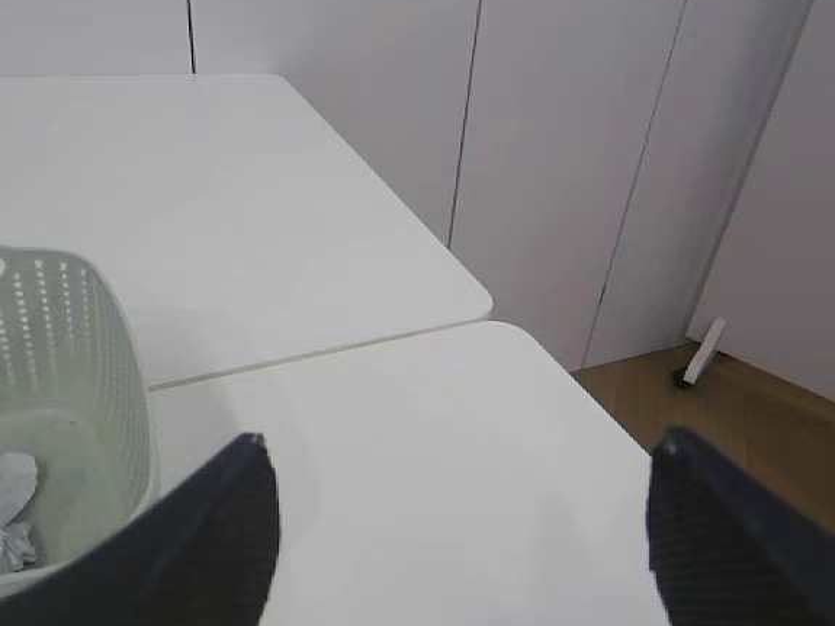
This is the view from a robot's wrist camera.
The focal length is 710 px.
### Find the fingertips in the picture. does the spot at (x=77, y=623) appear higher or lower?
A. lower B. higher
A

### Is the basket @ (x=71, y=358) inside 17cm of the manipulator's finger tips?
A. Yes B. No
B

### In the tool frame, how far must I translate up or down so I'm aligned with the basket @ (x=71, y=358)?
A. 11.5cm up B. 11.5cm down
B

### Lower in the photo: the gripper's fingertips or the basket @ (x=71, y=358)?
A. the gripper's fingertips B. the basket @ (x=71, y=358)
A

